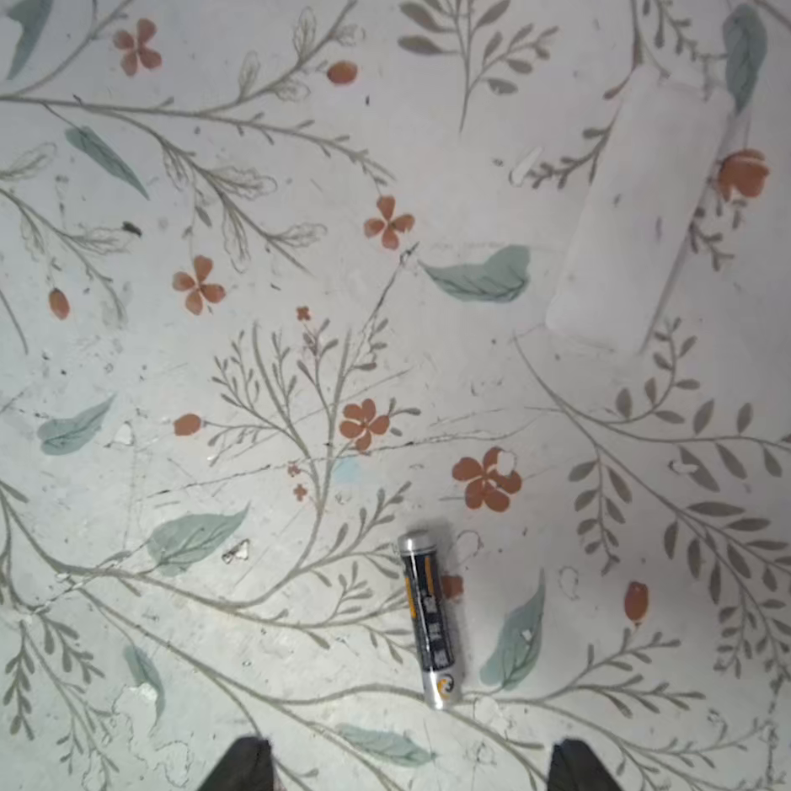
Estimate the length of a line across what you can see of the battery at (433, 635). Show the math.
Physical span: about 4.7 cm
Edges: (414, 530), (446, 707)
Span in pixels = sqrt((446 - 414)^2 + (707 - 530)^2) = 180 px
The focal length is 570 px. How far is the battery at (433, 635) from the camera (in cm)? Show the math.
Distance from the camera = focal length * physical span / span in pixels = 570 * 4.7 / 180 = 14.9 cm
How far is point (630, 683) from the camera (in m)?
0.148
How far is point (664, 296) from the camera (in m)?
0.143
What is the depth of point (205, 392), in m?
0.157
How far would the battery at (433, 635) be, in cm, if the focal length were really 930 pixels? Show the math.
Distance from the camera = focal length * physical span / span in pixels = 930 * 4.7 / 180 = 24.3 cm
